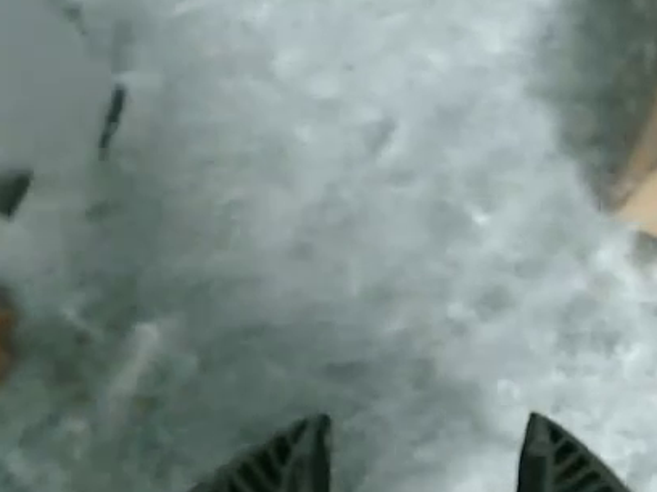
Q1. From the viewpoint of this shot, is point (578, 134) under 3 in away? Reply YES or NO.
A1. NO

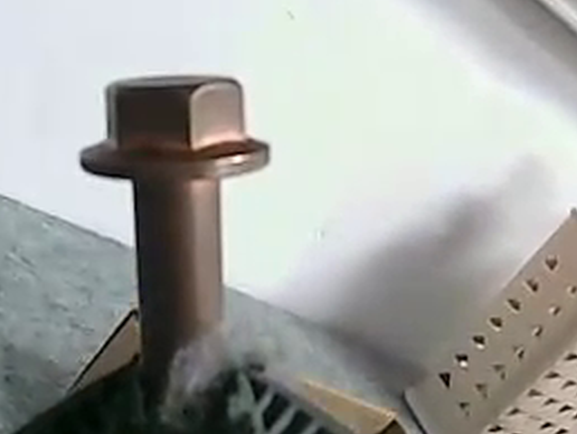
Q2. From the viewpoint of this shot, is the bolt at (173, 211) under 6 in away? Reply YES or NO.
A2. YES

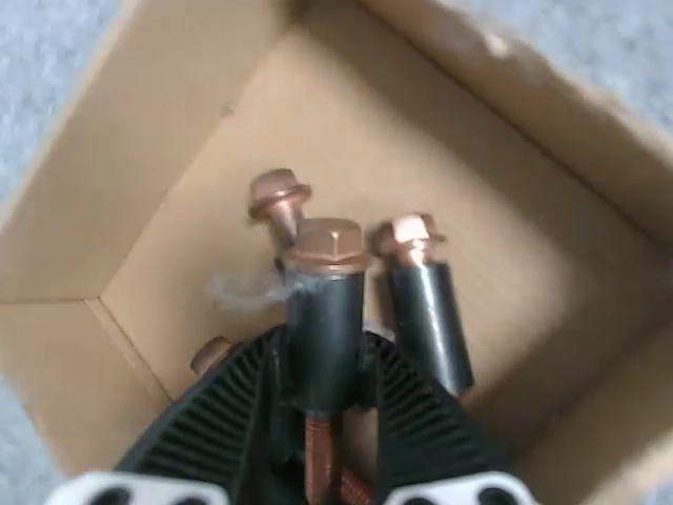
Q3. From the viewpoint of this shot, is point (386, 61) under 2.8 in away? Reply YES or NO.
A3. NO

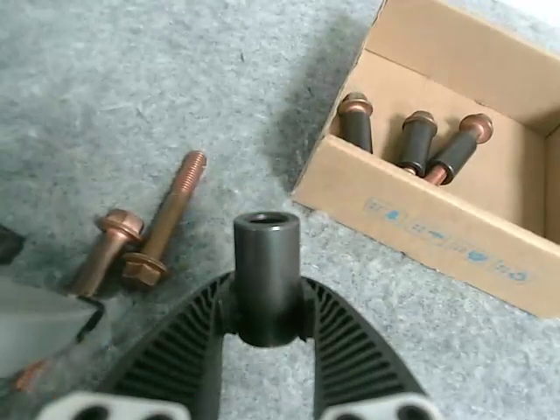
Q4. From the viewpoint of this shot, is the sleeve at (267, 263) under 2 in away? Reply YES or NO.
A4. NO

